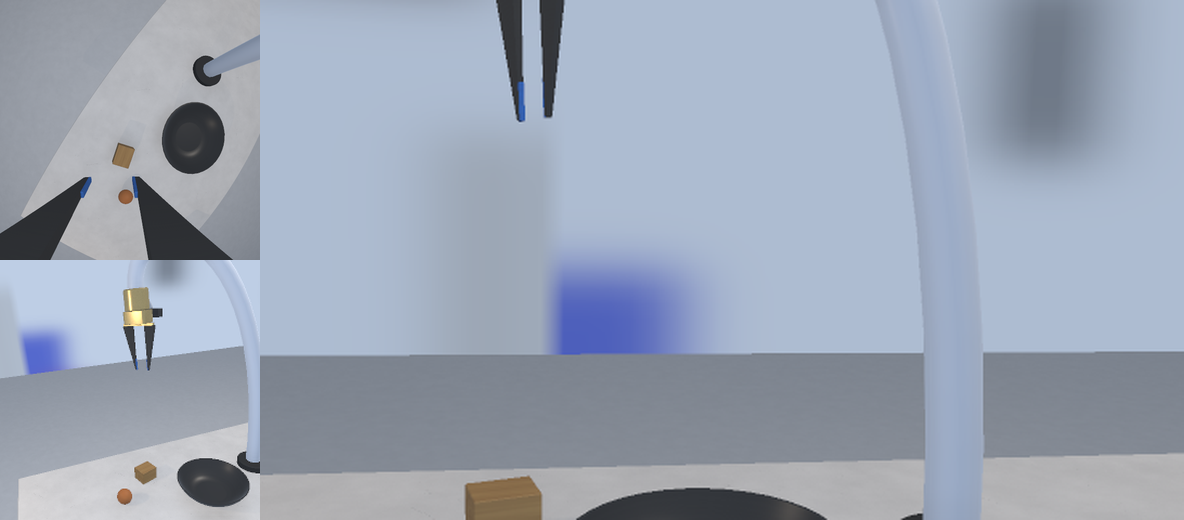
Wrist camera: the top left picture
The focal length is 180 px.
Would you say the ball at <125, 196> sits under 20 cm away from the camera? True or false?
False.
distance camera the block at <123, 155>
42.0 cm.
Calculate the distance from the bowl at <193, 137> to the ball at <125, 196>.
24.3 cm.
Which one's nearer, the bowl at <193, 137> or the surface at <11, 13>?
The bowl at <193, 137>.
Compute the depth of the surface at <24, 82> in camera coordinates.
120.0 cm.
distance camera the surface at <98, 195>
45.8 cm.
